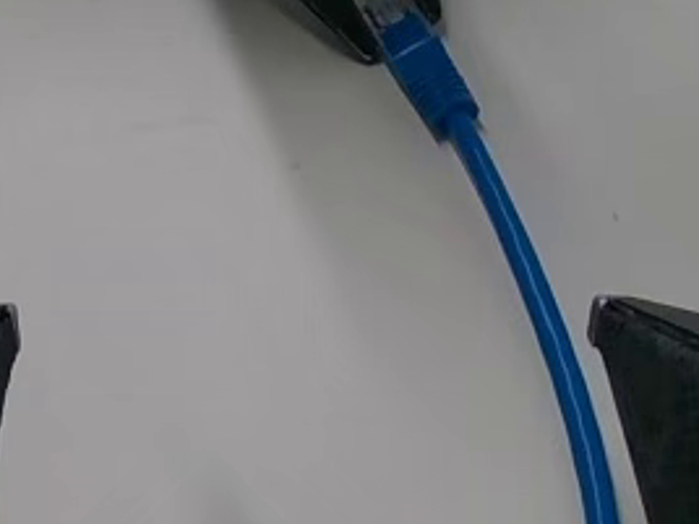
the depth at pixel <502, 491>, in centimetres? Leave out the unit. 17.6
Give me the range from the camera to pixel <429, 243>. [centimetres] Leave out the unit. 20.5
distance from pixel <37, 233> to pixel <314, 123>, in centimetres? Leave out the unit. 6.4
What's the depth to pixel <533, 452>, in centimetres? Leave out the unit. 18.0
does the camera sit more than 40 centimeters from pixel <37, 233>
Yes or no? no
